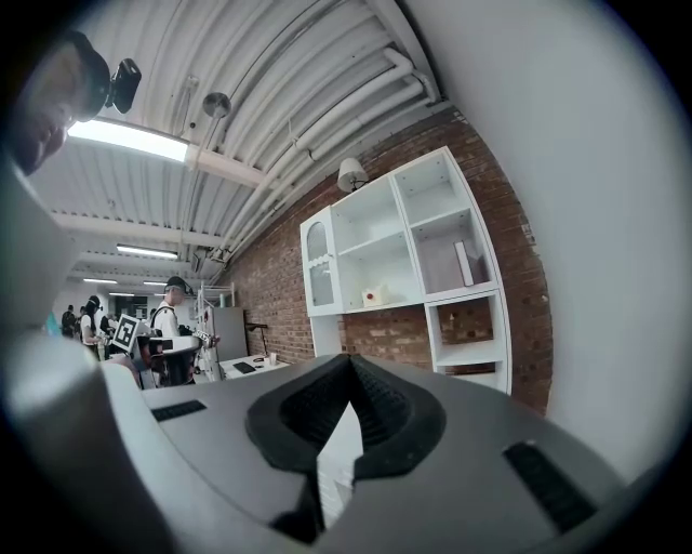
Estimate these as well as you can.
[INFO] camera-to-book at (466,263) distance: 0.51 m.
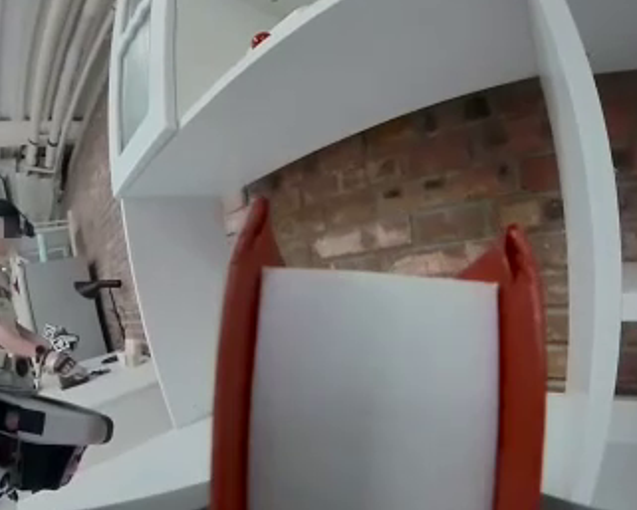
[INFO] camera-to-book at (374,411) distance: 0.06 m.
